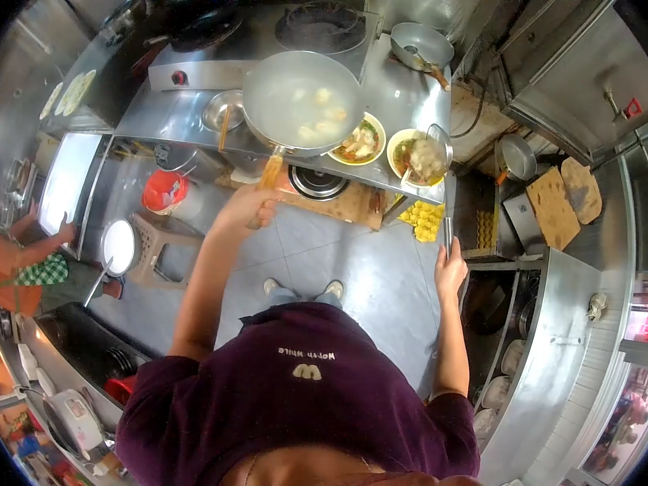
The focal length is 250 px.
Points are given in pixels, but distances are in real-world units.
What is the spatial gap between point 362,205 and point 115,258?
1.238 m

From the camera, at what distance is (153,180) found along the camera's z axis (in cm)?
117.6

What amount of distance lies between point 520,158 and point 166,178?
1993 mm

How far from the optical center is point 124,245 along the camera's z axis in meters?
0.864

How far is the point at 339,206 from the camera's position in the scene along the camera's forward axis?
3.852ft

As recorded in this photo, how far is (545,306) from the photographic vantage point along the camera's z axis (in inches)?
22.17

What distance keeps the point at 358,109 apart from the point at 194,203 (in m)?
1.235

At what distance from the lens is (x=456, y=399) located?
0.272 m

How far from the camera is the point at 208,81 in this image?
66.3cm

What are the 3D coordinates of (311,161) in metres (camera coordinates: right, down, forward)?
(-0.036, -0.228, 0.671)

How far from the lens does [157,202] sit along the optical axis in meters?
1.223

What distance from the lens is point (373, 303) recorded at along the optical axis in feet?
4.562

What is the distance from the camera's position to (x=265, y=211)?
354mm

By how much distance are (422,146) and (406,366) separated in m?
1.265

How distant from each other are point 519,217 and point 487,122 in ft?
1.556

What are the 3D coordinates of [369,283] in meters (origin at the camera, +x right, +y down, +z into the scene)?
(0.262, 0.236, 1.411)

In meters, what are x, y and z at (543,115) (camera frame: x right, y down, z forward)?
(0.646, -0.377, 0.439)
